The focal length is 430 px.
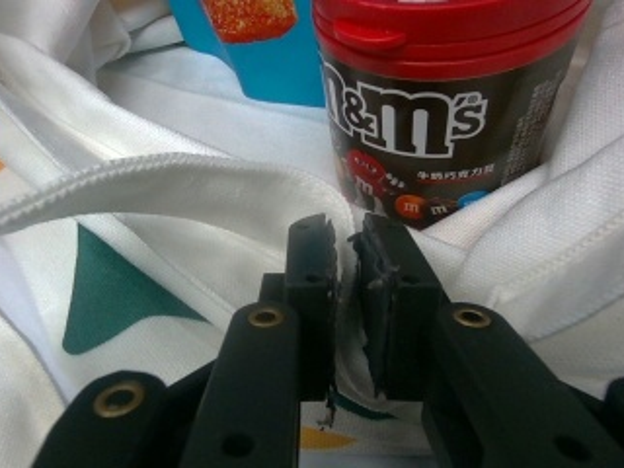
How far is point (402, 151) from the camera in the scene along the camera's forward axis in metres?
0.11

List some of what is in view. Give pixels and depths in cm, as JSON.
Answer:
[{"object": "red-lidded candy jar", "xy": [439, 102], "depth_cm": 9.6}]

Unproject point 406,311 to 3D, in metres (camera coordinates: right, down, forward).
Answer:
(0.017, 0.013, 0.075)

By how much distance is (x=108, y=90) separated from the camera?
217mm

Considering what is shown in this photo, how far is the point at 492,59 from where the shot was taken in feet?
0.29

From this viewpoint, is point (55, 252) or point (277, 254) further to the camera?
point (55, 252)

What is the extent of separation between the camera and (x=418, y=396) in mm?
80

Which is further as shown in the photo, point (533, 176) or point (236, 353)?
point (533, 176)

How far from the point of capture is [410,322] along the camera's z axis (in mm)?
76

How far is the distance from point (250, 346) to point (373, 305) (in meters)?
0.03

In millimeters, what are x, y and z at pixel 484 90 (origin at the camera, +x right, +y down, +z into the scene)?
(38, -31, 93)

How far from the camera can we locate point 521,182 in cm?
12.1

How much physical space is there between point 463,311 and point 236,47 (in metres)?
0.15

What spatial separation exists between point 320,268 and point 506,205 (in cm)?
6.8

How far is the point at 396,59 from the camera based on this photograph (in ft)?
0.29

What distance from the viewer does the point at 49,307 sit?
0.13 m

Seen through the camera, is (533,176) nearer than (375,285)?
No

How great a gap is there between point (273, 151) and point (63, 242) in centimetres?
8.4
